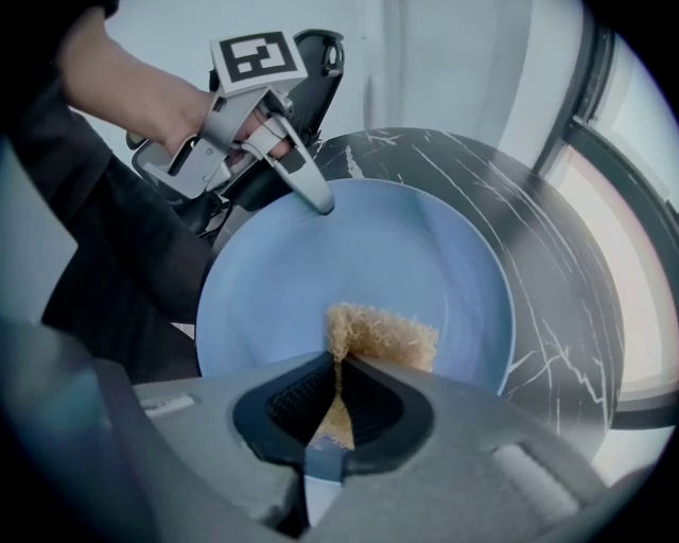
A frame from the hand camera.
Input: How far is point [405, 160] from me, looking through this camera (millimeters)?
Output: 238 mm
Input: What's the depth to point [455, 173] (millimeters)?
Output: 210 mm
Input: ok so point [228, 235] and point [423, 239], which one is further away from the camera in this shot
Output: point [228, 235]
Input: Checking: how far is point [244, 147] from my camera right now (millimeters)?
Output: 100 mm
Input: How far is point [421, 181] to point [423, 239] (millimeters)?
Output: 124 mm
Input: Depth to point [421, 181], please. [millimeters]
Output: 204 mm
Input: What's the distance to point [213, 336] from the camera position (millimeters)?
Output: 115 mm
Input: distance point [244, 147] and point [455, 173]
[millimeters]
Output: 302 mm
